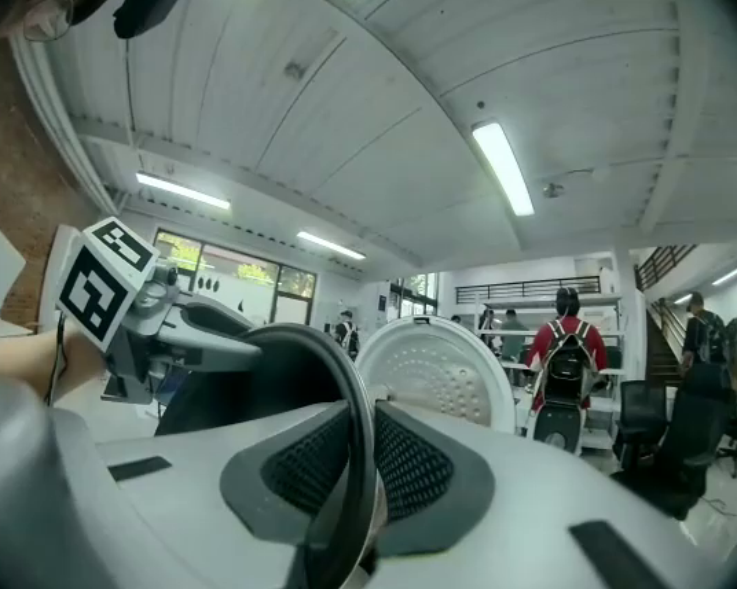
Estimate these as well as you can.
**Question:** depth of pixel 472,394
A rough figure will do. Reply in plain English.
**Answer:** The picture puts pixel 472,394 at a depth of 22 cm.

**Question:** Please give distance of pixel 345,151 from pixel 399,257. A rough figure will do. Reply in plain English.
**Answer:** Pixel 345,151 and pixel 399,257 sit about 226 cm from each other.

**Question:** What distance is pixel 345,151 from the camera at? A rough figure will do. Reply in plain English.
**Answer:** The range from the camera to pixel 345,151 is 181 cm.

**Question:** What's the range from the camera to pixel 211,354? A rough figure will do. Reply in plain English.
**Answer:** Pixel 211,354 appears at a camera distance of 14 cm.

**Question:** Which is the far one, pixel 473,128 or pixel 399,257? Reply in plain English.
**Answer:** Of pixel 473,128 and pixel 399,257, the one with the larger depth is pixel 399,257.

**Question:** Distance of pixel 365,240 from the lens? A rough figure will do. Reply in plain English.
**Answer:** The camera is separated from pixel 365,240 by 332 cm.

